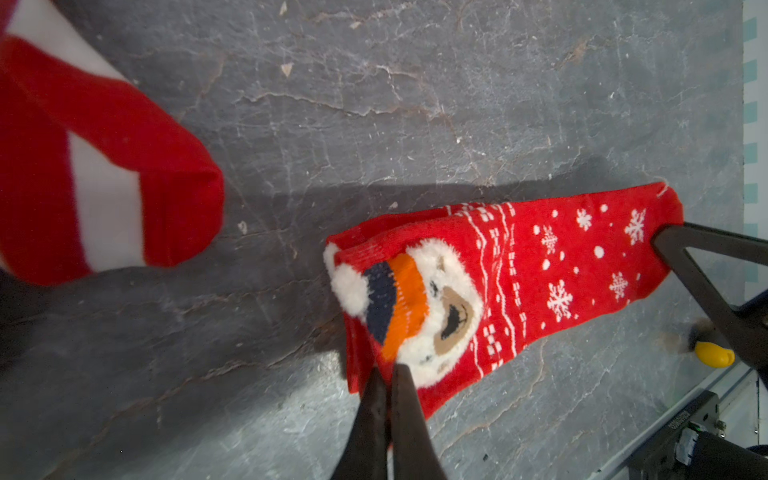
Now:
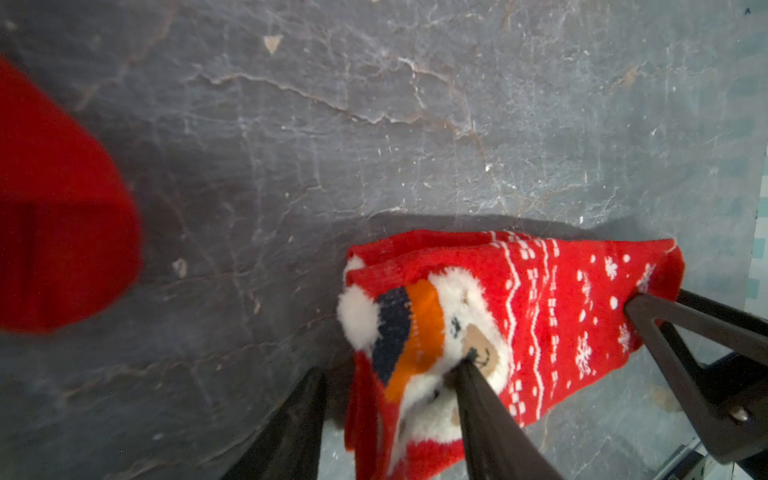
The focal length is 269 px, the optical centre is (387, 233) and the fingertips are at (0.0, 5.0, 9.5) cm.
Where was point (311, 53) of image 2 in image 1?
[313, 71]
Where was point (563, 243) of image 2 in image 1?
[517, 203]
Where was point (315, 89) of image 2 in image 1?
[319, 96]
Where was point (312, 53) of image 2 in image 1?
[314, 71]
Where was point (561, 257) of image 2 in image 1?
[517, 215]
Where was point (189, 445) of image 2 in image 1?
[259, 351]
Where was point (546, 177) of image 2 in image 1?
[511, 144]
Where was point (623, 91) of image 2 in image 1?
[574, 64]
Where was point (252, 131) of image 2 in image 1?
[279, 130]
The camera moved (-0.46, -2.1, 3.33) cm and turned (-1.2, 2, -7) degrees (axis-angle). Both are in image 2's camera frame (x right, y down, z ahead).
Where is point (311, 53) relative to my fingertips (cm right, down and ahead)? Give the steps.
Match in image 1: (313, 71)
Lens distortion: small, but non-square pixels can throw off triangulation
Estimated depth ≈ 8.6 cm
Right of the camera ≈ -2.5 cm
Down from the camera ≈ -5.4 cm
Offset = (right, down, depth) - fingertips = (-2.5, -5.4, 8.6) - (0.0, 5.0, 9.5) = (-2.5, -10.4, -0.9) cm
If I closed now, would that point be between the fingertips? no
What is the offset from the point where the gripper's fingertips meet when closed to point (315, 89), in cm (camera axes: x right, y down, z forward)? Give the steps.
Match in image 1: (319, 96)
Lens distortion: small, but non-square pixels can throw off triangulation
Estimated depth ≈ 8.8 cm
Right of the camera ≈ -2.3 cm
Down from the camera ≈ -4.4 cm
Offset = (right, down, depth) - fingertips = (-2.3, -4.4, 8.8) - (0.0, 5.0, 9.5) = (-2.3, -9.4, -0.7) cm
If I closed now, would that point be between the fingertips? no
